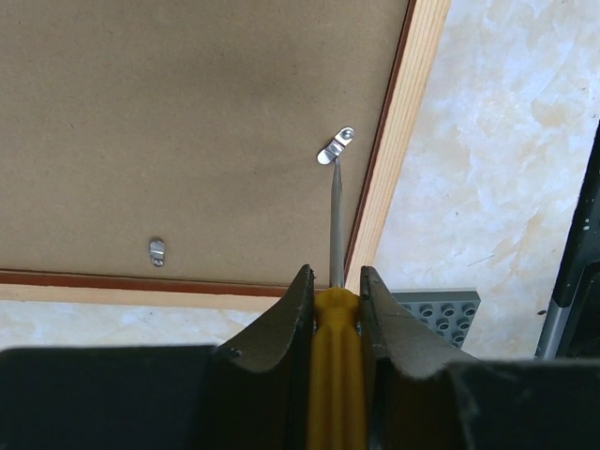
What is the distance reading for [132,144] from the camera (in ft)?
0.675

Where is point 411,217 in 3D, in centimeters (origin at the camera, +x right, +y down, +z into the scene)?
(6.9, -0.5, 24.6)

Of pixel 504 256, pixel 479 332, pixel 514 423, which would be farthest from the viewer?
pixel 479 332

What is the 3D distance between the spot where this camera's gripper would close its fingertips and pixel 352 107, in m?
0.090

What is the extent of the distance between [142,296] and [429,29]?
0.737ft

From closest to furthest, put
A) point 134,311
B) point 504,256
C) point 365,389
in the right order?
point 365,389 < point 504,256 < point 134,311

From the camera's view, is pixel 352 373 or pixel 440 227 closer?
pixel 352 373

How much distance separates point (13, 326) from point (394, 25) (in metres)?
0.316

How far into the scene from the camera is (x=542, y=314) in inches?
12.08

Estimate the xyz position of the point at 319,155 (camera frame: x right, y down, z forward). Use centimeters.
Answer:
(1.0, -3.6, 21.0)

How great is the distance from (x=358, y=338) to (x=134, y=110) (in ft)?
0.510

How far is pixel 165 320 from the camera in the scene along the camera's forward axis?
30.2 centimetres

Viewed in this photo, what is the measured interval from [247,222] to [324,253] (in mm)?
53

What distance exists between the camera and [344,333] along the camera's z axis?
0.098m

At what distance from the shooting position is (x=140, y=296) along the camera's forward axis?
267mm

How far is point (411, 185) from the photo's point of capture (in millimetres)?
231

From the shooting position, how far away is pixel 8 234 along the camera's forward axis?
0.240 meters

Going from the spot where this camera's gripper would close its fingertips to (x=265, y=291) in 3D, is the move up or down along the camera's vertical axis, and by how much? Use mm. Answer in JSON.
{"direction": "down", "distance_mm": 24}

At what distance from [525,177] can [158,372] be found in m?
0.245

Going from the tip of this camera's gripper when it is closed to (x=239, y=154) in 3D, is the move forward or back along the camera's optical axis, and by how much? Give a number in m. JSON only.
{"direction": "forward", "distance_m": 0.061}

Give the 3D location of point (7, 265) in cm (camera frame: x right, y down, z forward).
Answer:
(-17.2, 2.4, 25.6)

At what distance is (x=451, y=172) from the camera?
226 millimetres

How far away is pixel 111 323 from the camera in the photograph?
30.3 centimetres

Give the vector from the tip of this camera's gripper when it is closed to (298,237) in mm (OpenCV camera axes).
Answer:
(-15, -12, 96)

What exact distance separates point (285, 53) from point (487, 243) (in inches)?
6.97

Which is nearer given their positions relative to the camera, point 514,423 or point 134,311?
point 514,423

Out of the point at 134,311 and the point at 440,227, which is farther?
the point at 134,311
